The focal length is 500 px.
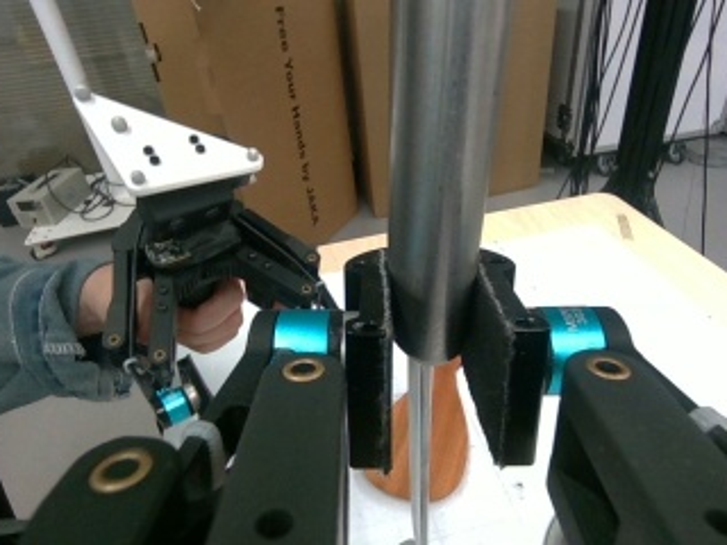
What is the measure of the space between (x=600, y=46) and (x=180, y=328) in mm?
1269

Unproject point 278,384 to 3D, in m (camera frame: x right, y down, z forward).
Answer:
(-0.011, 0.015, 0.065)

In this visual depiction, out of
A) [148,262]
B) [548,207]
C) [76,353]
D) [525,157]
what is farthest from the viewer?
[525,157]

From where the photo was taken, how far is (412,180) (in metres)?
0.083

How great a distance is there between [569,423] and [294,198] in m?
1.582

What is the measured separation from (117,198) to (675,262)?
2.136 m

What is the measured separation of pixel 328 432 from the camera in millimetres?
57

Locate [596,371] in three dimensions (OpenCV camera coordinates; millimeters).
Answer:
(32, 14, 68)

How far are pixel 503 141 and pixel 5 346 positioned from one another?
6.154 feet

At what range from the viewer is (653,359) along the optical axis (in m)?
0.420

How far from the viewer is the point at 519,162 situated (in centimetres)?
201.4

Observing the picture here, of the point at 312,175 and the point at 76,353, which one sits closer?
the point at 76,353

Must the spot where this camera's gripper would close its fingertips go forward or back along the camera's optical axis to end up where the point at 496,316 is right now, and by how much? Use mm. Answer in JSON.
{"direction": "back", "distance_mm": 29}

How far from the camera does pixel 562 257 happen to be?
557 mm

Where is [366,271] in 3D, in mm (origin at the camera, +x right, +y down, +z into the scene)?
(1, 0, 98)

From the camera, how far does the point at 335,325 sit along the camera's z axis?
81mm

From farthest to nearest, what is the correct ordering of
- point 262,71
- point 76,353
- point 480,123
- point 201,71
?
1. point 262,71
2. point 201,71
3. point 76,353
4. point 480,123

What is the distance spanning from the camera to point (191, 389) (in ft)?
0.735

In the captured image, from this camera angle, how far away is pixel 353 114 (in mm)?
1837

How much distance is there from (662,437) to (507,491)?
319 millimetres

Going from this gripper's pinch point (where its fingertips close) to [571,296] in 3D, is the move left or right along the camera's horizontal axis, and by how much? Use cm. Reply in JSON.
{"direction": "right", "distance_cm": 20.2}

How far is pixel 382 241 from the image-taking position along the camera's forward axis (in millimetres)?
654

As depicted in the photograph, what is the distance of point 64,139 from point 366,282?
2819mm

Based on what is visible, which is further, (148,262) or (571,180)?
(571,180)

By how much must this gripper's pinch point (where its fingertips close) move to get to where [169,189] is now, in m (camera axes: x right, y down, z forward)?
(-0.104, -0.046, 0.124)

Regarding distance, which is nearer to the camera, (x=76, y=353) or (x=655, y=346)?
(x=76, y=353)

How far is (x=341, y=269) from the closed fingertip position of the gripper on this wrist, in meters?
0.494
